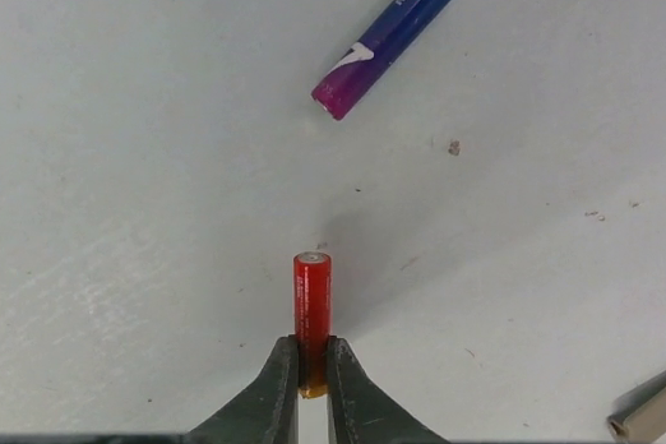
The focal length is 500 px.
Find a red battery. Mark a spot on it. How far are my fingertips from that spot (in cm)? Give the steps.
Where the fingertips would meet: at (314, 346), depth ≈ 14.9 cm
Red battery: at (311, 294), depth ≈ 13.5 cm
Ahead = object depth − fingertip depth = 13.5 − 14.9 = -1.4 cm
Right of the fingertips ≈ 0.0 cm
Down from the fingertips ≈ -1.6 cm
Straight-line distance = √(ahead² + right² + down²) = √((-1.4)² + 0.0² + (-1.6)²) = 2.1 cm
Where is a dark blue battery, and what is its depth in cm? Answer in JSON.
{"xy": [383, 45], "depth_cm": 12.1}
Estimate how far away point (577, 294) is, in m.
0.179
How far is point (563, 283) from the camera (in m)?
0.175
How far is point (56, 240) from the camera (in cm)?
13.3
